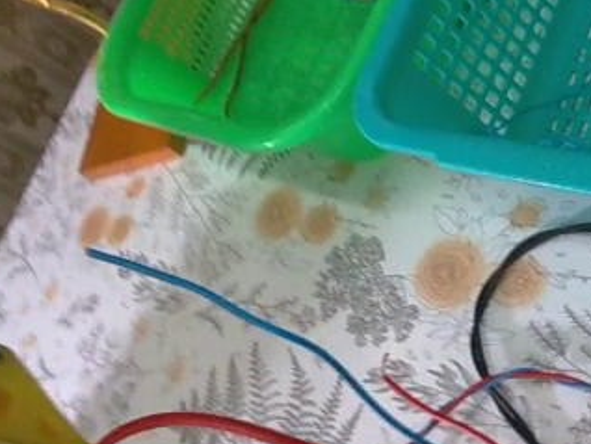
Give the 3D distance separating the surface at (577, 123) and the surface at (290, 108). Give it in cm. It comes to 22.2cm.
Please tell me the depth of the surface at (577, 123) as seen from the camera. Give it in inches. 15.2in from the camera.
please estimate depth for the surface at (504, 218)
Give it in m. 0.395m, roughly.
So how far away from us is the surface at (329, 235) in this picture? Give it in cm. Roughly 47.1cm.
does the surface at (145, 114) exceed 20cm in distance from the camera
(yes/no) yes
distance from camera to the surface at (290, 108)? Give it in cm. Its depth is about 54.1cm.
